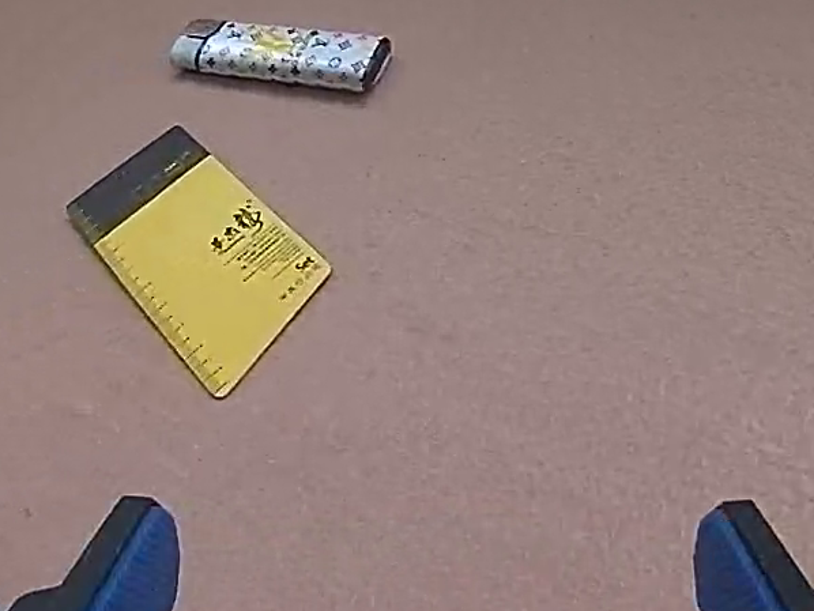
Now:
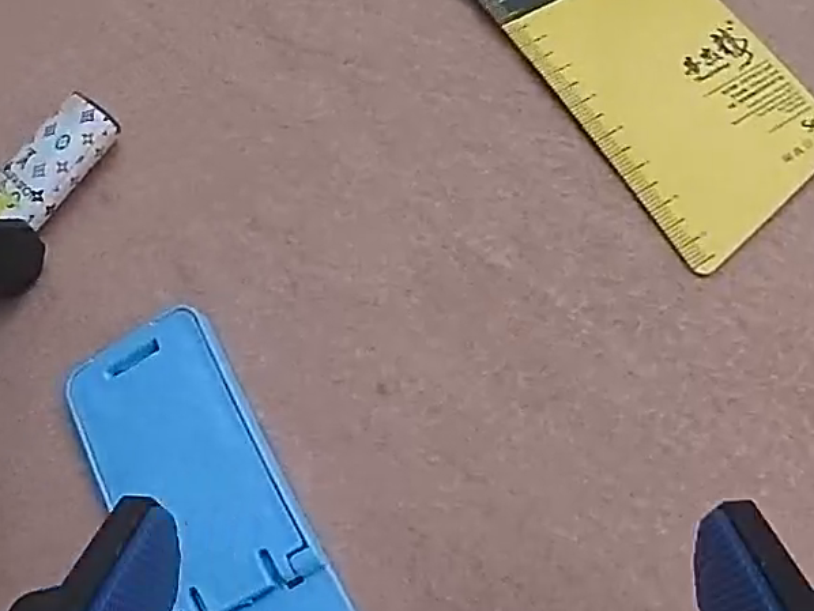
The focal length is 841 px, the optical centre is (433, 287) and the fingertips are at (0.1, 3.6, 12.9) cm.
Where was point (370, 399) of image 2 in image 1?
[18, 519]
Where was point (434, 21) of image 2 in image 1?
[55, 250]
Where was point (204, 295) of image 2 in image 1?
out of view
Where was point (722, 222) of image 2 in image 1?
[233, 356]
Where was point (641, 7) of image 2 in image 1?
[187, 206]
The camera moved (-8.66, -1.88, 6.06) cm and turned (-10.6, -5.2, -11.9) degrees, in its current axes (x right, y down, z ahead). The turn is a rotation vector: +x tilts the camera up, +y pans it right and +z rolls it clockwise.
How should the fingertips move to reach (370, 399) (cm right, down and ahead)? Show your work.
Same point in image 1: (18, 519)
Lens distortion: too large to triangulate
Estimated depth ≈ 15.3 cm
Right of the camera = (x - centre x) · depth / focal length = (370 - 433) · 15.3 / 841 = -1.1 cm
Down from the camera = (y - centre y) · depth / focal length = (399 - 287) · 15.3 / 841 = 2.0 cm
Offset = (right, down, depth) - fingertips = (-1.1, 2.0, 15.3) - (0.1, 3.6, 12.9) = (-1.2, -1.6, 2.4) cm
Between the fingers? no
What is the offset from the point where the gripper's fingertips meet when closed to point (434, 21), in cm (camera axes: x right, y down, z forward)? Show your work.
Same point in image 1: (55, 250)
Lens distortion: too large to triangulate
Estimated depth ≈ 18.4 cm
Right of the camera ≈ 0.0 cm
Down from the camera ≈ -6.1 cm
Offset = (right, down, depth) - fingertips = (0.0, -6.1, 18.4) - (0.1, 3.6, 12.9) = (-0.1, -9.7, 5.5) cm
Between the fingers? no
